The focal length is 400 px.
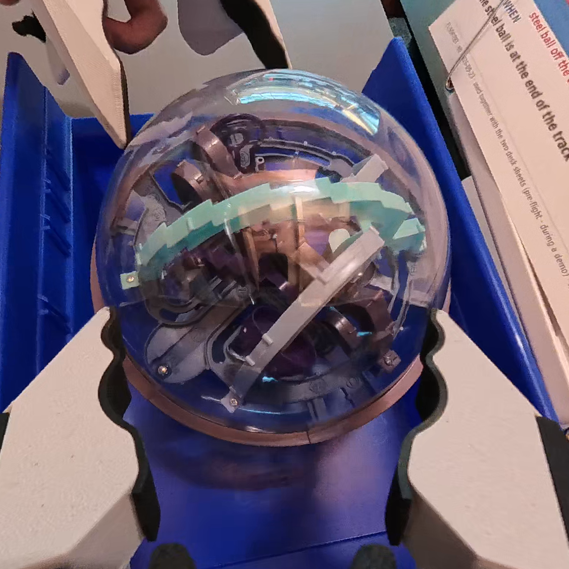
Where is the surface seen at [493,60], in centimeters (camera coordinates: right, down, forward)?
(10.5, -10.9, 22.2)

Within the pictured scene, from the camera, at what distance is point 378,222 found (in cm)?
13.3

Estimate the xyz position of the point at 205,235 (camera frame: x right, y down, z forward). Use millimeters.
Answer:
(-25, -14, 128)

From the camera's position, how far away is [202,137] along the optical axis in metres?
0.15

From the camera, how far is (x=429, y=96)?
40.0 centimetres

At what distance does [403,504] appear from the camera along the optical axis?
0.220 feet

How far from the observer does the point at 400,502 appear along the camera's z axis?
0.07 meters

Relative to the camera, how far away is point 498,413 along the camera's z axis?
3.28 inches

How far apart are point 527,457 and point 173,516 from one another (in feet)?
0.65

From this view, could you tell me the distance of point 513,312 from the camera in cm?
17.6

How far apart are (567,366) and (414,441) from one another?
0.12 m

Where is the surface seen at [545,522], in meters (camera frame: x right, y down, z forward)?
(0.042, 0.039, 0.061)

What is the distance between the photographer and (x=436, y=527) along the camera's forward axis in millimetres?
61

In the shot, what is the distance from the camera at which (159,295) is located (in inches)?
5.32
